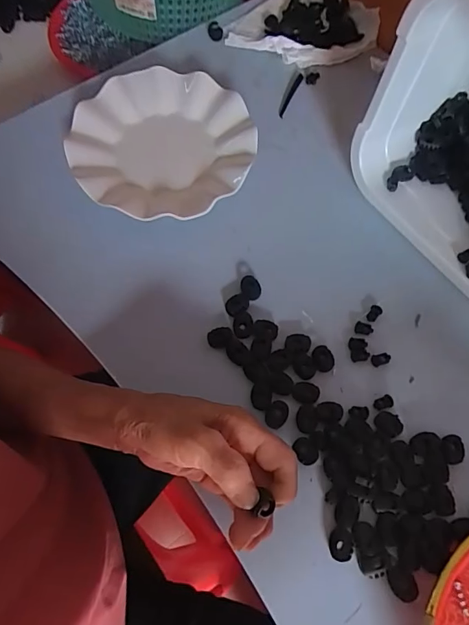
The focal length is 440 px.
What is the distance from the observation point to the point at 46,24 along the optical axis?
2.228ft

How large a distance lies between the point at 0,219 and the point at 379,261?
423 mm

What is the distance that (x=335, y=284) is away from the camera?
402 millimetres

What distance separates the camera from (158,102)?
49.1cm

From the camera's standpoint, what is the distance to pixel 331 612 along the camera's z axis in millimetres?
292

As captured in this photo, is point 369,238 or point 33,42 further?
point 33,42

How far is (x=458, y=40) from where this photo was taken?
1.163 feet

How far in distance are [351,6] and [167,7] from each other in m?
0.223

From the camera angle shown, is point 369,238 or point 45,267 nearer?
point 369,238

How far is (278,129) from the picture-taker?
486 mm

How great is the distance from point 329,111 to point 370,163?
107 millimetres

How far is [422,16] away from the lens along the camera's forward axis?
30.9 cm

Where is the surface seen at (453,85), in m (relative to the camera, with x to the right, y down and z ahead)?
(0.209, -0.216, 0.412)

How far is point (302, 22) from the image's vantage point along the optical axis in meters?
0.537

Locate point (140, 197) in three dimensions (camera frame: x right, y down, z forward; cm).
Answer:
(-9.4, -11.6, 44.7)

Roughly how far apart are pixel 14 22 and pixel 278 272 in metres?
0.619

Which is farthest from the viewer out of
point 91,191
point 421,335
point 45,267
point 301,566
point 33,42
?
point 33,42

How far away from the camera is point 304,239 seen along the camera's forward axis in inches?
16.63

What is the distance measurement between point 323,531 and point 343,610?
50 mm

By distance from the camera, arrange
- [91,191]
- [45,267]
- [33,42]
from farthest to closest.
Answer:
[33,42] → [45,267] → [91,191]

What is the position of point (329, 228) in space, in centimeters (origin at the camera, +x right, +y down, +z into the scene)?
(9.4, -8.3, 42.7)

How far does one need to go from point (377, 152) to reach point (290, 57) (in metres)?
0.188

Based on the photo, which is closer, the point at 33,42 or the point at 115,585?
the point at 115,585
